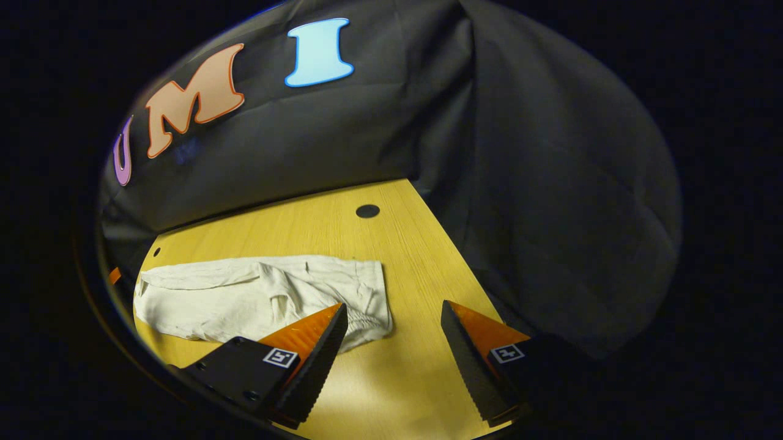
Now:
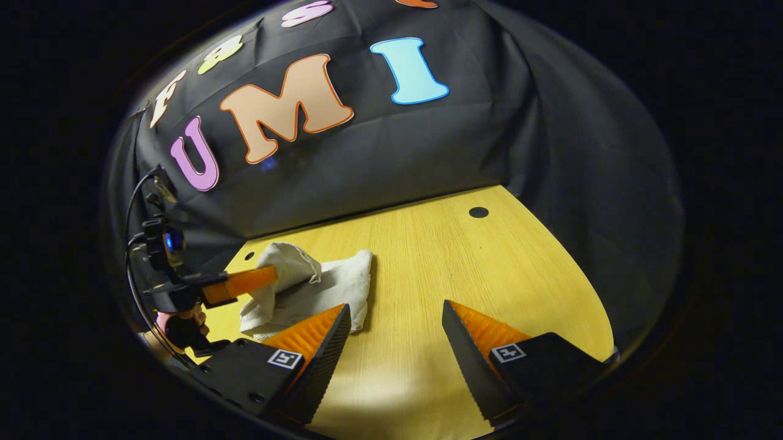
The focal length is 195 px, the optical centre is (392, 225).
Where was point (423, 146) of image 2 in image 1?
[309, 132]
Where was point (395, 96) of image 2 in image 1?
[289, 79]
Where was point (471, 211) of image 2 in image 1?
[359, 210]
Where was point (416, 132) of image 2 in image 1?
[304, 116]
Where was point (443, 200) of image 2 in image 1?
[332, 196]
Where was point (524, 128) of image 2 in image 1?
[445, 115]
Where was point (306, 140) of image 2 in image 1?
[195, 131]
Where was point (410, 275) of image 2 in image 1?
hidden
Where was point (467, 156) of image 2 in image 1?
[363, 144]
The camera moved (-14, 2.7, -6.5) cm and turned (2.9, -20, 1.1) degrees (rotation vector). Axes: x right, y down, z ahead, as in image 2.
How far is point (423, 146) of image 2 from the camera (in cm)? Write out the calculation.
Match in image 1: (309, 132)
Lens distortion: too large to triangulate
Estimated depth ≈ 50.2 cm
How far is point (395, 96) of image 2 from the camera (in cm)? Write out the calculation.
Match in image 1: (289, 79)
Lens distortion: too large to triangulate
Estimated depth ≈ 41.8 cm
